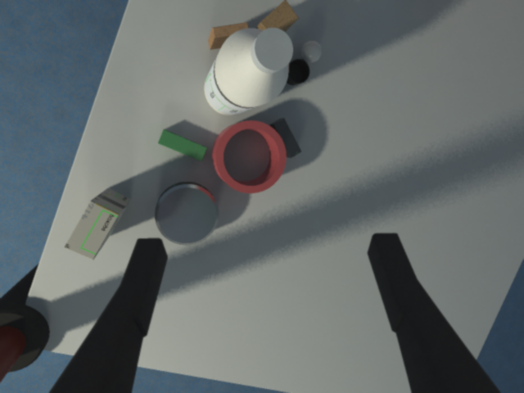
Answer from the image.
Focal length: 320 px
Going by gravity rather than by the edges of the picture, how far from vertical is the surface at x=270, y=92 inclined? 26 deg.
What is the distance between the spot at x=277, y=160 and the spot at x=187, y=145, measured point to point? 12.4 cm.
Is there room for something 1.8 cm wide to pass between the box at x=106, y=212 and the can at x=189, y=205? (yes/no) Yes.
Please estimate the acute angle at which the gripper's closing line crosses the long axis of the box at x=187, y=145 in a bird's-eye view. 25 deg.
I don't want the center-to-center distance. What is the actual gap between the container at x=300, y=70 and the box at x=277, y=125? 4.9 cm.
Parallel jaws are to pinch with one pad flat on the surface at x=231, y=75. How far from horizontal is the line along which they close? 26 deg.
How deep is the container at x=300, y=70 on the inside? 2.2 cm.
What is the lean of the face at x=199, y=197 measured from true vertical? 90 deg.
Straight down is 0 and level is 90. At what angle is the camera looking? 18 deg.
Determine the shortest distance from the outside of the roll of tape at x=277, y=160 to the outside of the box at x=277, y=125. 0.6 cm.
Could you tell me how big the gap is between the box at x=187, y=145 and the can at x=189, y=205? 3.2 cm.
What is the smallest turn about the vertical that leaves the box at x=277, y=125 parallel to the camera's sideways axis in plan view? 60 deg.
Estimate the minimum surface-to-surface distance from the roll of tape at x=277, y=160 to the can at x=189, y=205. 2.5 cm.
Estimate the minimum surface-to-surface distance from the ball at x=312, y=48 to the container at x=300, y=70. 0.6 cm.
